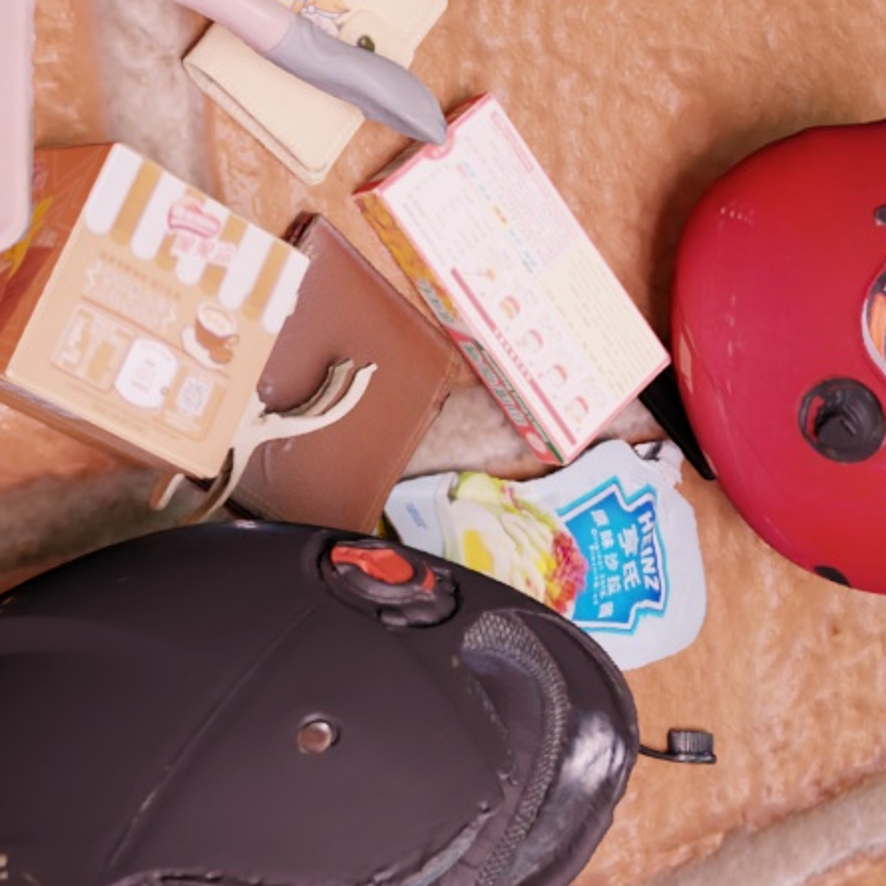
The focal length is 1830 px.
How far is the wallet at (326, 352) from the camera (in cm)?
77.3
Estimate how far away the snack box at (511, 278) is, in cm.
82.8
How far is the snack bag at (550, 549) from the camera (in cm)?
85.4
